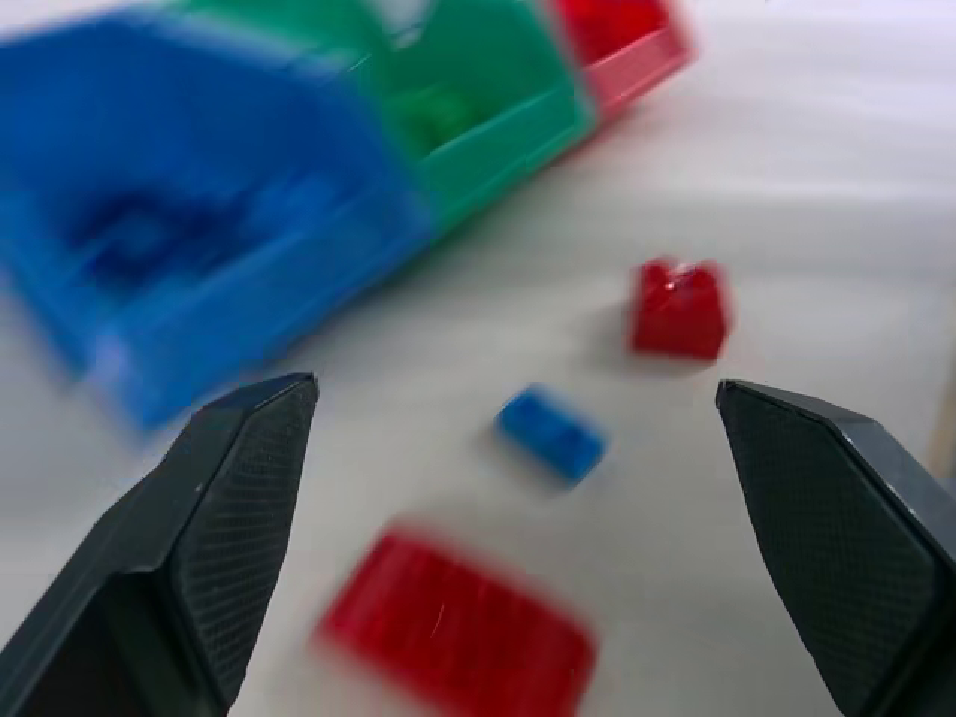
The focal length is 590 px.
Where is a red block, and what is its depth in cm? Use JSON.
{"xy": [681, 320], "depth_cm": 20.8}
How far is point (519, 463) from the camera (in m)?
0.185
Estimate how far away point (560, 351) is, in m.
0.221
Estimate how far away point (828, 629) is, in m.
0.071
